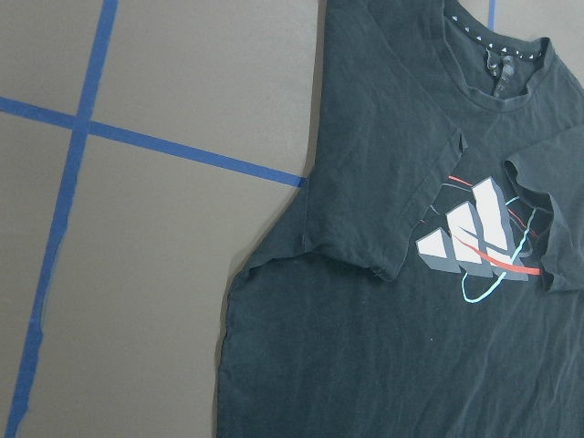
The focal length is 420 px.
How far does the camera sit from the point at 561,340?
0.517 meters

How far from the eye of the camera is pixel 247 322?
0.343 meters

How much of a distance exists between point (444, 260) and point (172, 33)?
0.336 meters

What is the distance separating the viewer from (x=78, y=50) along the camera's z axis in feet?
0.994

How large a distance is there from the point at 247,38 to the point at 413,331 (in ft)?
1.027

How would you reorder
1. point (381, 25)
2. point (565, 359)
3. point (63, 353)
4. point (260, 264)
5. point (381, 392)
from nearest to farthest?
point (63, 353), point (260, 264), point (381, 392), point (381, 25), point (565, 359)

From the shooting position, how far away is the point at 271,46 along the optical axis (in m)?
0.372

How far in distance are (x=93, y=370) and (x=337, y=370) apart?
0.198 m

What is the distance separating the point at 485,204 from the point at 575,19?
33.8 cm

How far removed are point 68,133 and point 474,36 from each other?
0.440 m

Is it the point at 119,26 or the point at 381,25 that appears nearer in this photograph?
the point at 119,26

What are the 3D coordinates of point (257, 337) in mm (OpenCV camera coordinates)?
(-28, 94, 346)

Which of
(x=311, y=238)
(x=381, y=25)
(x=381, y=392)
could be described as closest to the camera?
(x=311, y=238)

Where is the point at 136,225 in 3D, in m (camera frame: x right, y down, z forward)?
(-0.115, 0.003, 0.313)

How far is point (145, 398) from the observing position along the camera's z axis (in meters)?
0.307

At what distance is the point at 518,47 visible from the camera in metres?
0.519

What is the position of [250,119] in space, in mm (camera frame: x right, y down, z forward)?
(-35, -86, 358)

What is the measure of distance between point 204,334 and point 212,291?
0.109 feet

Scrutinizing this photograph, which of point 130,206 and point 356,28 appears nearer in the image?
point 130,206

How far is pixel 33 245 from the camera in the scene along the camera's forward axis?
283 mm

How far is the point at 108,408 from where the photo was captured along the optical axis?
0.296 meters

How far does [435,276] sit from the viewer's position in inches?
17.23

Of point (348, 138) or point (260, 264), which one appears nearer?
point (260, 264)
